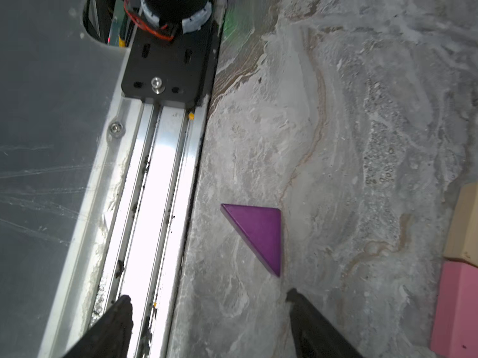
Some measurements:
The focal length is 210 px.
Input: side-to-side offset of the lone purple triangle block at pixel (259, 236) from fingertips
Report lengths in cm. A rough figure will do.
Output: 3 cm to the right
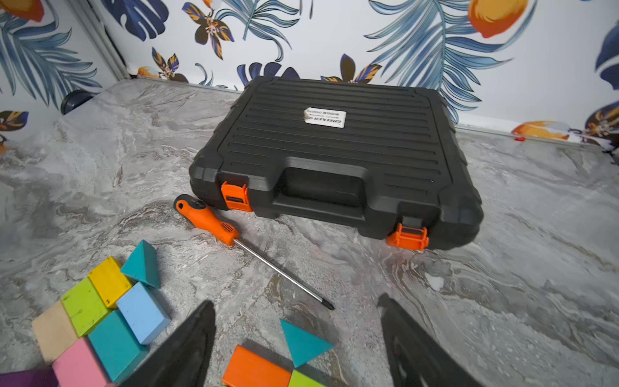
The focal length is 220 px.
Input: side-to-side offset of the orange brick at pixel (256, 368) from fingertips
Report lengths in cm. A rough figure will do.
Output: 4 cm to the left
